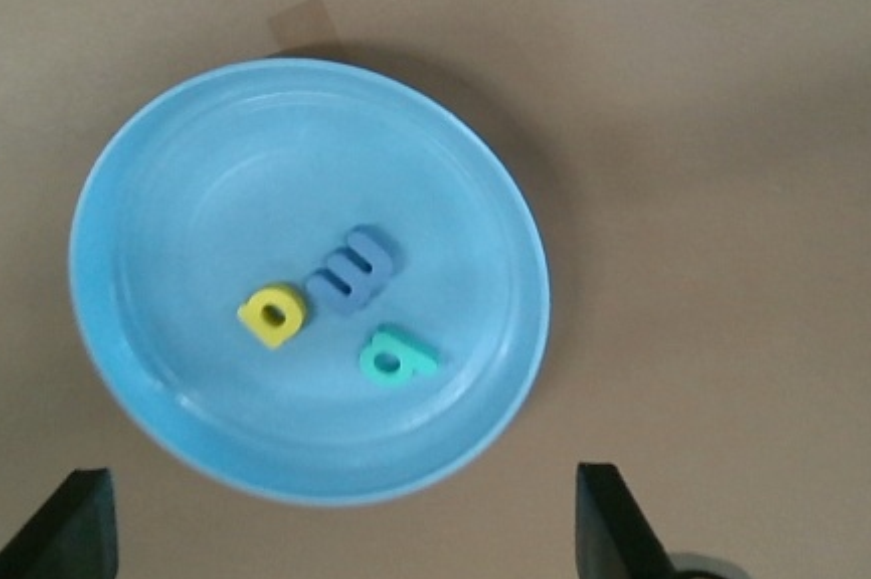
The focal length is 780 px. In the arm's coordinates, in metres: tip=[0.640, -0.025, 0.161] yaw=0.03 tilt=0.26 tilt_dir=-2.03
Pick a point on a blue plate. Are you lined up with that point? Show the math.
Blue plate: at (182, 198)
Going straight down, the gripper lands at: (421, 215)
Gap right in the image ≈ -0.100 m
Gap up in the image ≈ 0.006 m
Image right, in the arm's axes = (cos(yaw), sin(yaw)) = (cos(0.03), sin(0.03)) = (1.000, 0.030)
Image up, in the arm's axes = (-sin(yaw), cos(yaw)) = (-0.030, 1.000)
Move = gap right × image right + gap up × image up = -0.100 × (1.000, 0.030) + 0.006 × (-0.030, 1.000) = (-0.100, 0.003) m
Target = tip + move = (0.640, -0.025) + (-0.100, 0.003) = (0.540, -0.022) m
Distance to move = √((-0.100)² + 0.003²) = 0.100 m
Lined up (within 0.02 m)? 0.100 ≥ 0.02, so no
